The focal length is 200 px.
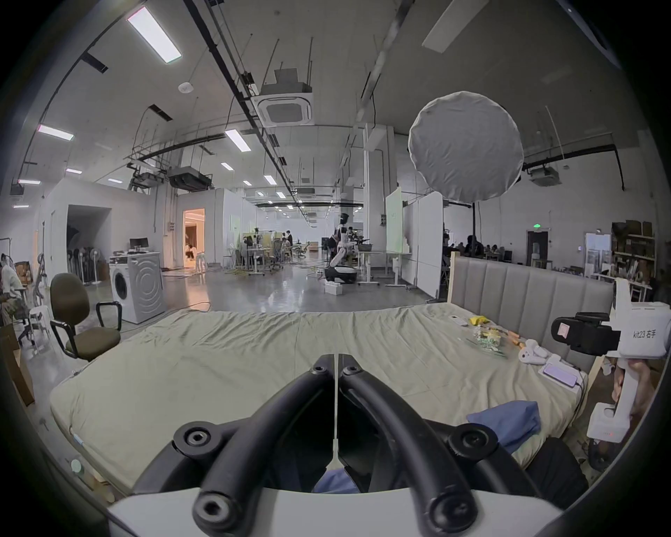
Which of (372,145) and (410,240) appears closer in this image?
(410,240)

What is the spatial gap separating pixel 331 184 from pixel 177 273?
22.686ft

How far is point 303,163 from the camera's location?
7.905 metres

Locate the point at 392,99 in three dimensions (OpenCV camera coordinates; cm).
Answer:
(160.2, -483.1, 413.8)

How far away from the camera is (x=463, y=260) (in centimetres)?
119.2

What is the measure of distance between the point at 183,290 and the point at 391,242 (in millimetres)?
4840

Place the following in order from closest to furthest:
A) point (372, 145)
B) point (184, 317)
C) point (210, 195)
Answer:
point (184, 317) → point (372, 145) → point (210, 195)

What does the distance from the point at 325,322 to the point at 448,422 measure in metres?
0.796

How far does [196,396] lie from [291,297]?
3.017 m

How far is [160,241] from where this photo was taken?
5.229m

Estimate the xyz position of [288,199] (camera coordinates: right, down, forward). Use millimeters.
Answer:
(-1933, -2846, 7683)

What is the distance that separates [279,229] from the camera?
737.4cm

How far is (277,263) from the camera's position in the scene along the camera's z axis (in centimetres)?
667.6

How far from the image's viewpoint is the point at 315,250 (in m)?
7.572

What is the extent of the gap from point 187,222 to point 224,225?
1.710 m

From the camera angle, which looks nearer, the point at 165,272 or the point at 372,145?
the point at 372,145

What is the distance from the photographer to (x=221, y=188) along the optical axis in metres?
6.237

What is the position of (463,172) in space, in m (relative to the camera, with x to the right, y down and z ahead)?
(0.914, -0.689, 1.123)

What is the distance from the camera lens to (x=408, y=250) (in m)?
3.967

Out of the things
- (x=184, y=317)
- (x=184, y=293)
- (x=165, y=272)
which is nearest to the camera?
(x=184, y=317)

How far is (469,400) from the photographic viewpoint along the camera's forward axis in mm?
417

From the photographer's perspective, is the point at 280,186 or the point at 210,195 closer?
the point at 210,195

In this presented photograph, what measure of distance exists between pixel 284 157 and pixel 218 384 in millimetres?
9070
